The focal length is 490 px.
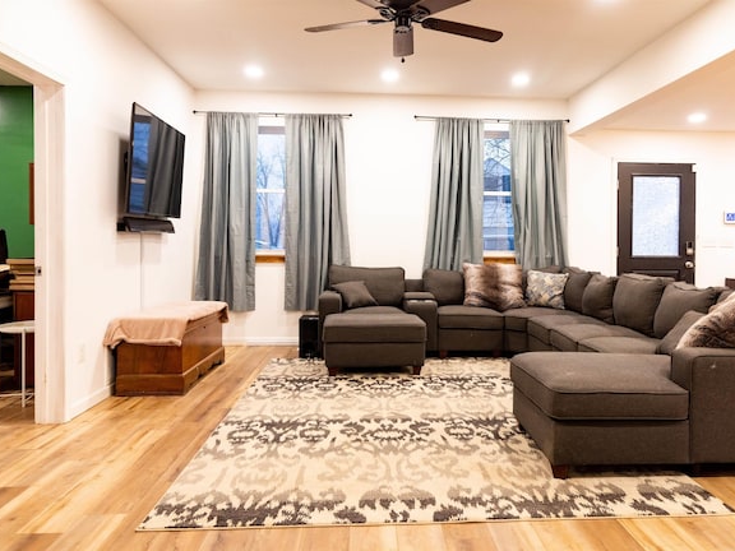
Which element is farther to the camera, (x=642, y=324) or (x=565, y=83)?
(x=565, y=83)

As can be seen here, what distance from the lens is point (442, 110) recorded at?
18.8 feet

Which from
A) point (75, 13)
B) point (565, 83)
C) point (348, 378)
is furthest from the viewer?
point (565, 83)

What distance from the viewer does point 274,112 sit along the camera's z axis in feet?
18.6

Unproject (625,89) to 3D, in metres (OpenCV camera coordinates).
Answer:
(2.41, -1.73, 4.49)

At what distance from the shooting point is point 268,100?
18.6ft

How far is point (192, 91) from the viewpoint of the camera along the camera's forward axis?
5.56m

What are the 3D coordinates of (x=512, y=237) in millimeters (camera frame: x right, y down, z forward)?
(1753, -455, 5850)

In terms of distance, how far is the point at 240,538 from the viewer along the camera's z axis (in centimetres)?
184

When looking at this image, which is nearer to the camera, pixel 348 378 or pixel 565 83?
pixel 348 378

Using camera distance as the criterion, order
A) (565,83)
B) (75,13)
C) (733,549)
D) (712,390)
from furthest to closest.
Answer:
1. (565,83)
2. (75,13)
3. (712,390)
4. (733,549)

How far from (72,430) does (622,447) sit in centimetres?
310

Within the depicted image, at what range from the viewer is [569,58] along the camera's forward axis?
4.48 metres

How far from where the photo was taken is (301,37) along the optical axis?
4155 millimetres

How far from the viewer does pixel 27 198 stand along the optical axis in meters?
4.95

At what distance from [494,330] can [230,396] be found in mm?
2602

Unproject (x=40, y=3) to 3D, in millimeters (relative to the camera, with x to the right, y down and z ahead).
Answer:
(-1922, -1602, 2912)

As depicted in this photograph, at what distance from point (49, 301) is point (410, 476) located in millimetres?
2508

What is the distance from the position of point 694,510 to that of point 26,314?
4.50m

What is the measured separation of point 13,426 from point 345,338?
231 centimetres

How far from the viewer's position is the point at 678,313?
326cm

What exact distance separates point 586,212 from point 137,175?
4896mm

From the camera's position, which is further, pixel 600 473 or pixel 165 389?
pixel 165 389
